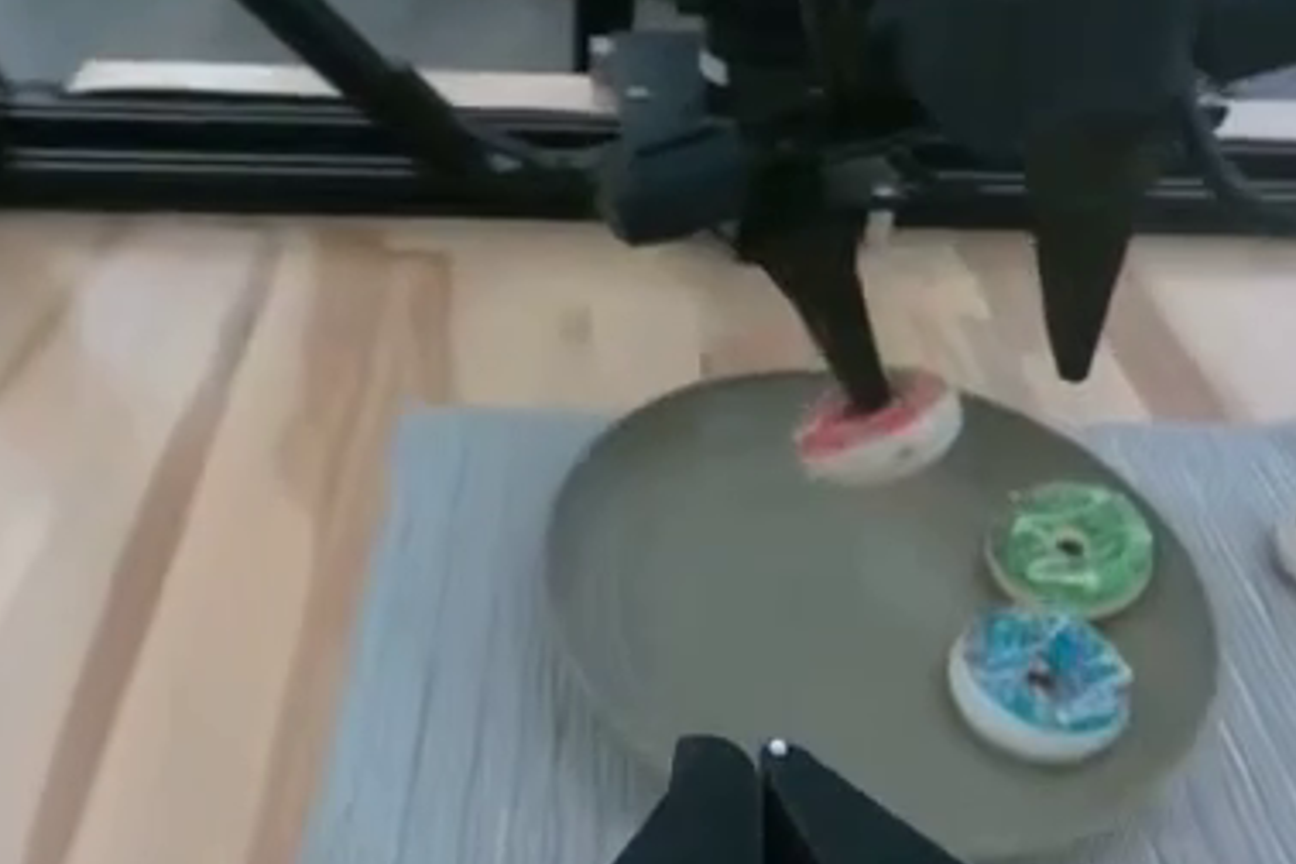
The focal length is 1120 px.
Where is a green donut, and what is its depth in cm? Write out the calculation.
Pixel: (1068, 540)
Opposite edges: (985, 552), (1153, 552)
Apparent size = 1153 − 985 = 168 px
True size ≈ 4.9 cm
Distance from the camera = focal length × true size / apparent size = 1120 × 4.9 / 168 = 32.7 cm
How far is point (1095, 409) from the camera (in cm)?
43.4
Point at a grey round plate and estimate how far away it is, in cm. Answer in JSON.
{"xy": [762, 591], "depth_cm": 34.4}
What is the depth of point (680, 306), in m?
0.469
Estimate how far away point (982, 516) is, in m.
0.370
